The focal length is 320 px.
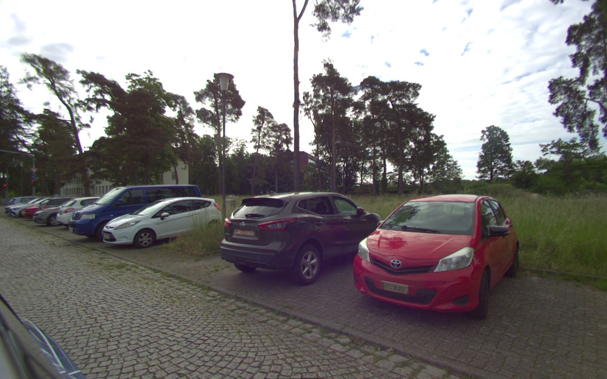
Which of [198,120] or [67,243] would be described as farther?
[198,120]

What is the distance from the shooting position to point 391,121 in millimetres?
53130

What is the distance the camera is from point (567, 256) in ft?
20.0

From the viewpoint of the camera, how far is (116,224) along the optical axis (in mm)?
9336

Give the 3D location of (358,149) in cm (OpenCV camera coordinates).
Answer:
(1254, -788, 6609)

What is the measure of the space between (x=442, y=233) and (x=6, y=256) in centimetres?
977

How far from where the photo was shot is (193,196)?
36.8 ft

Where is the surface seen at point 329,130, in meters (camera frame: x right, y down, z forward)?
(5.15, -9.40, 52.55)

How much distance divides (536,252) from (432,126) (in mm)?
46695

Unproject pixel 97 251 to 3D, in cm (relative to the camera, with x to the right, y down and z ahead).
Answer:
(-567, 172, 890)

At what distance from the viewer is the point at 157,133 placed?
117ft

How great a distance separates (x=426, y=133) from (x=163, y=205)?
153ft

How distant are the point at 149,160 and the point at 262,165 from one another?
29.6 metres

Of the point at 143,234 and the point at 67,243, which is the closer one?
the point at 143,234

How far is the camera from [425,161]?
46991mm

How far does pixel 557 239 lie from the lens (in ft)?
21.4

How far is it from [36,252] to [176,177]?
230ft

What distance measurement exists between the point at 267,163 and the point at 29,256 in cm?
6941

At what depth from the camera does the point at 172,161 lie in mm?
48279

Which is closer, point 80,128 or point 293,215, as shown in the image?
point 293,215

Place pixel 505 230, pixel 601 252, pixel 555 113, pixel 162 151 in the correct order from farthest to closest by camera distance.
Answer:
pixel 162 151, pixel 555 113, pixel 601 252, pixel 505 230

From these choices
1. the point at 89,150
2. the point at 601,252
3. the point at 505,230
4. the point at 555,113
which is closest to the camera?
the point at 505,230

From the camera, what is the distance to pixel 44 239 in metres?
11.0
